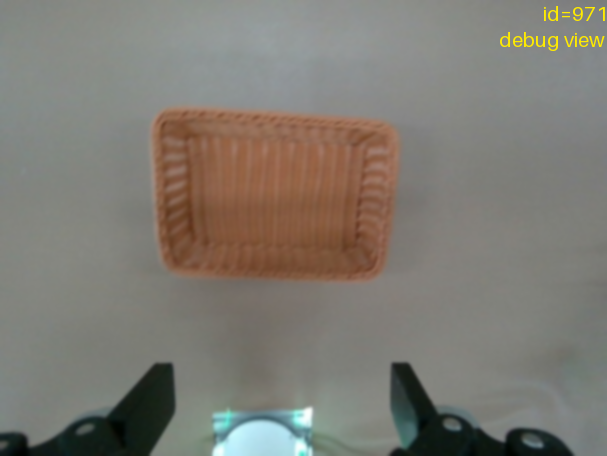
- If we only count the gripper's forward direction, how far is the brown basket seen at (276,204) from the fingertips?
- 43.3 cm.
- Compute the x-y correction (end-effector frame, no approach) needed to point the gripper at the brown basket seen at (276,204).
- 3.8 cm to the left, then 7.0 cm up.
